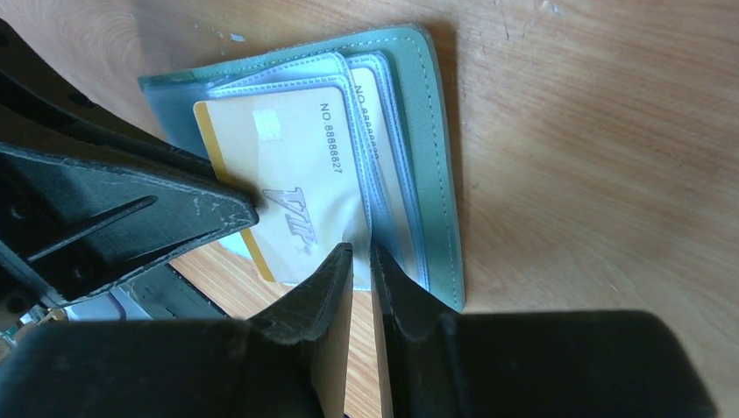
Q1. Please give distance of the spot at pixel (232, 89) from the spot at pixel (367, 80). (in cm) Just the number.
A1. 5.2

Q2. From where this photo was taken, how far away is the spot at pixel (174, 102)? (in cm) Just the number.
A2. 15.4

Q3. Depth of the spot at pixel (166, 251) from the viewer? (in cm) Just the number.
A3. 14.3

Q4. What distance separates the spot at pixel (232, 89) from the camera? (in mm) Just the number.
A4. 130

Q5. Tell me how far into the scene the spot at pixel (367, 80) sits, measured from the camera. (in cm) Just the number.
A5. 10.9

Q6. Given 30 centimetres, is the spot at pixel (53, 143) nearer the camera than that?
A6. Yes

